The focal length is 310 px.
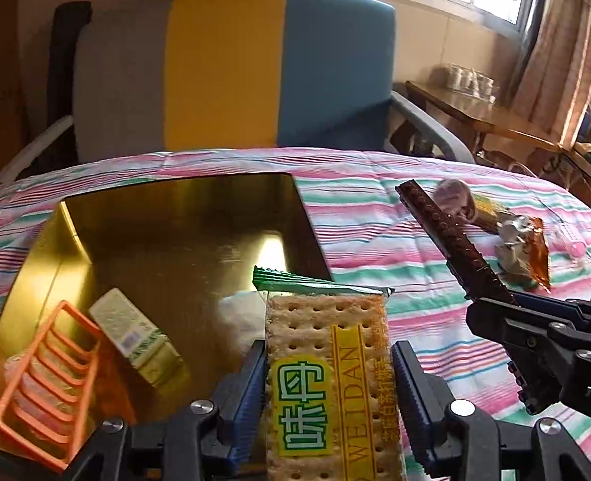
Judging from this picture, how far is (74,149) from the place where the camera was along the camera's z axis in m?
0.90

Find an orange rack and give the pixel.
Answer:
(44,387)

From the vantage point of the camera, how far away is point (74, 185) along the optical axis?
1.323 feet

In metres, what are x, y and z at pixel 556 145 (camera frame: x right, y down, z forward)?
(0.982, -0.397, 0.838)

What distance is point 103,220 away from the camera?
1.018ft

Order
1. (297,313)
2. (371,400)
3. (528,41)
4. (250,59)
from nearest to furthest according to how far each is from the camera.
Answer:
1. (371,400)
2. (297,313)
3. (250,59)
4. (528,41)

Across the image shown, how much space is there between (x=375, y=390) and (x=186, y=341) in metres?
0.17

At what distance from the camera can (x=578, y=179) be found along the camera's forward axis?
1.18m

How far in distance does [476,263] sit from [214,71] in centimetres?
94.7

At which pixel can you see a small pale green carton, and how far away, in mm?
(135, 342), 174 mm

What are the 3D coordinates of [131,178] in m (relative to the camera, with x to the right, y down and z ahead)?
(-0.246, -0.096, 0.412)

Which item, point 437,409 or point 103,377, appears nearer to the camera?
point 437,409

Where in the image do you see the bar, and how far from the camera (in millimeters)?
(453,245), 174 millimeters

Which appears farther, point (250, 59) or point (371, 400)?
point (250, 59)

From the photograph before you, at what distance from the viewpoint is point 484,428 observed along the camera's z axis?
58 mm

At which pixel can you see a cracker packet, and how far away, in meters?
(331, 397), 0.095 meters

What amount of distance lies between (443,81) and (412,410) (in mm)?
1516

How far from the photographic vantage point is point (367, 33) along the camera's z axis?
83.2cm

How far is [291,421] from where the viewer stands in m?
0.09

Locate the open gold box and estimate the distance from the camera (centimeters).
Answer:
(175, 235), 31.5 centimeters

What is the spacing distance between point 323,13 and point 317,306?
101.0 centimetres

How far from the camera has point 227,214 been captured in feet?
1.12
